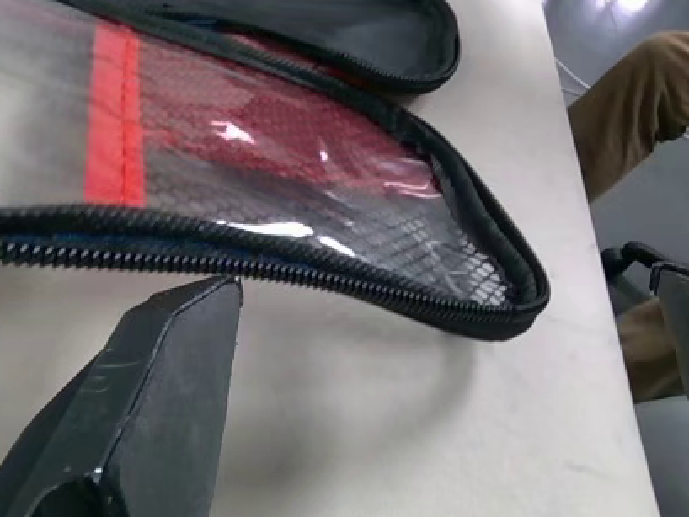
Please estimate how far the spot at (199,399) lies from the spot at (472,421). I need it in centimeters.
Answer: about 9.7 centimeters
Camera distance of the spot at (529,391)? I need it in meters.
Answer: about 0.175 meters
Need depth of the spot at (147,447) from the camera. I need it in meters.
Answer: about 0.068 meters
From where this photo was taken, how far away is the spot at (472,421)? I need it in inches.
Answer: about 6.5 inches
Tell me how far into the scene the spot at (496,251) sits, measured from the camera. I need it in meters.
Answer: about 0.186 meters
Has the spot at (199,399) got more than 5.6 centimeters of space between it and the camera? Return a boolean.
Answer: true
